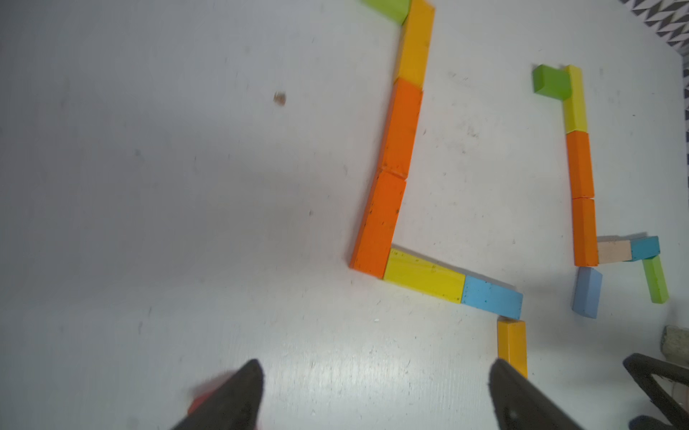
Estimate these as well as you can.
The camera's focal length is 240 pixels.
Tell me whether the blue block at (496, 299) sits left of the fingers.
Nope.
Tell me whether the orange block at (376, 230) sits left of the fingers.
Nope.
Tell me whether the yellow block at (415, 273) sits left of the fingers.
Nope.
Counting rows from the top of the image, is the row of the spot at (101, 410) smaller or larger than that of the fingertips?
Larger.
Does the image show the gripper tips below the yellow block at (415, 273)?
Yep.
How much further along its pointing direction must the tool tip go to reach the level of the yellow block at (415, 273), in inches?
4.9 in.
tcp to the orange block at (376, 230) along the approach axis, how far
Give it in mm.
132 mm.
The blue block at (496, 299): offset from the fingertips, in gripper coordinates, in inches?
5.8 in right, 3.8 in down, 5.6 in forward.
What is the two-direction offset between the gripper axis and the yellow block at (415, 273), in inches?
1.9 in right, 2.0 in down.
